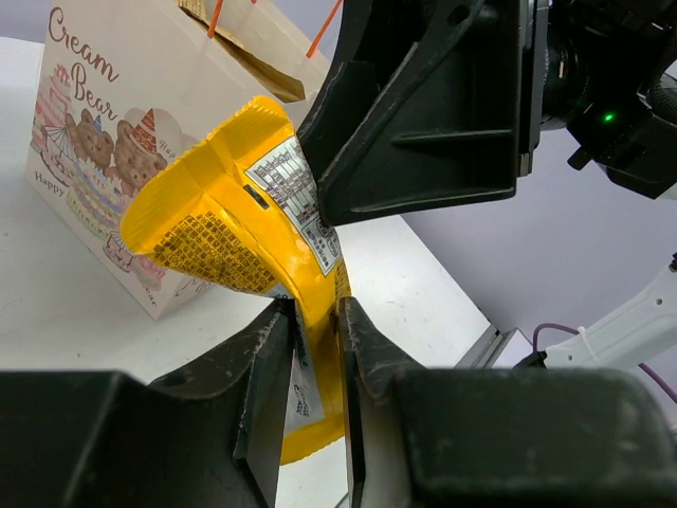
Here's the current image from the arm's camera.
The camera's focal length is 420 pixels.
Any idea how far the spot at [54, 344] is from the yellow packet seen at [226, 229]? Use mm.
I'd say 314 mm.
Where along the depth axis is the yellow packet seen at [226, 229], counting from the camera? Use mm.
About 121 mm from the camera.
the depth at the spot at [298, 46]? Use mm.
Maybe 349 mm.
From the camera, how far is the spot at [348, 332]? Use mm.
The depth is 105 mm.
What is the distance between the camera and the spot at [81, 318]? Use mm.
I'd estimate 373 mm.
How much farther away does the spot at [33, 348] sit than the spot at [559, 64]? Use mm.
That's about 153 mm.
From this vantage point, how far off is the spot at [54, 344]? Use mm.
The camera is 347 mm from the spot at [54, 344].
